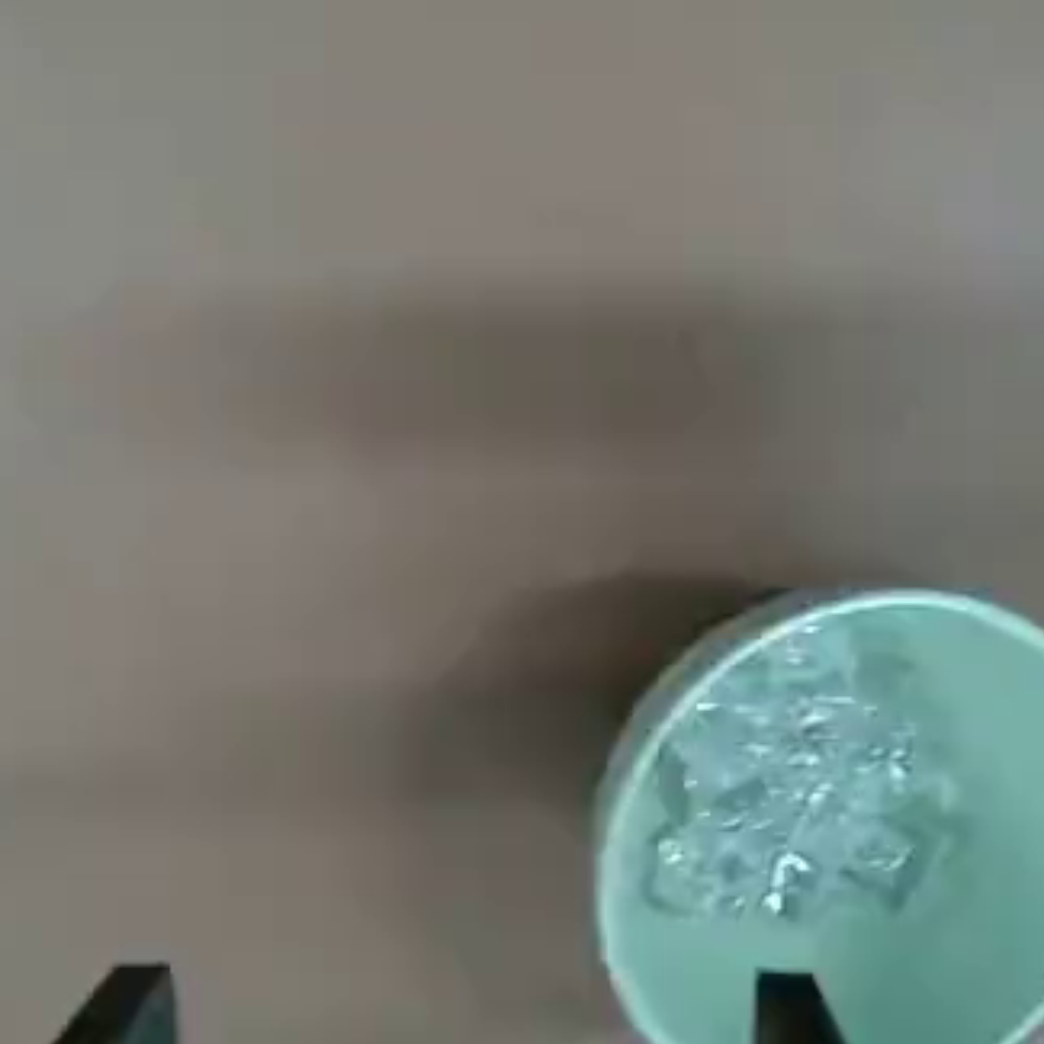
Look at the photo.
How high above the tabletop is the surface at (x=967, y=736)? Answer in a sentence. Its height is 3.5 centimetres.
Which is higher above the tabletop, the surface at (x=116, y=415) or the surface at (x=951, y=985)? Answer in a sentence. It's the surface at (x=951, y=985).
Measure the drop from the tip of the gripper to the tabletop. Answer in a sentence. The drop is 13.3 centimetres.
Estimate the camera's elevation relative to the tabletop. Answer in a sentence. The camera is at 27.3 centimetres.
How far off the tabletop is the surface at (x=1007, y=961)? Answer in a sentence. Its height is 5.5 centimetres.
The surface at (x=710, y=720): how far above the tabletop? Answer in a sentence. It's 1.9 centimetres up.
